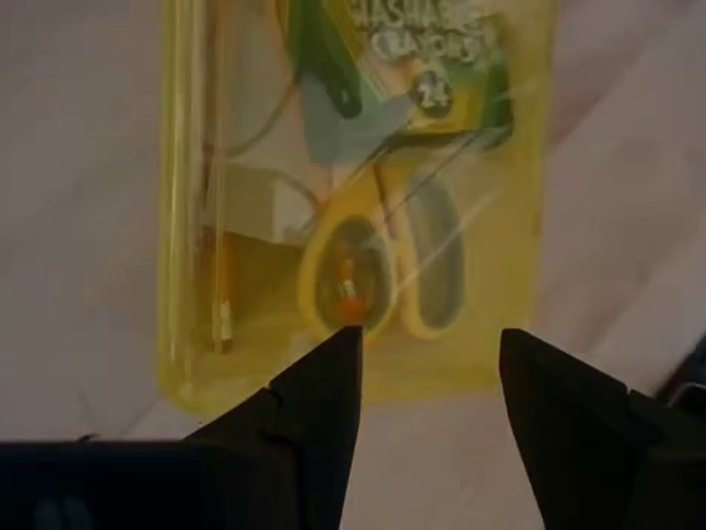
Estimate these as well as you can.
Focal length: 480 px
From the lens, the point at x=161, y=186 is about 175 millimetres away.
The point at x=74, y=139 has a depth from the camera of 167 millimetres.
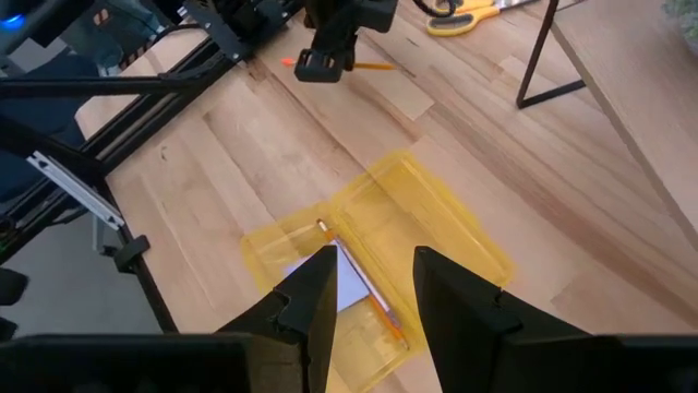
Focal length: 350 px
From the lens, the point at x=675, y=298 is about 352 millimetres away.
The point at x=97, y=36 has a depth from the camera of 1948 millimetres.
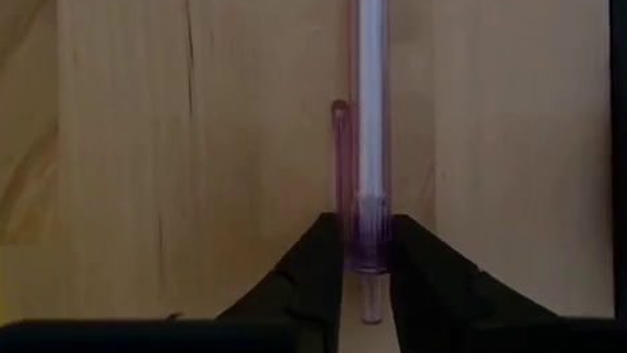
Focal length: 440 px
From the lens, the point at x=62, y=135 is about 77 millimetres away.
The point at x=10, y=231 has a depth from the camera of 76 millimetres.
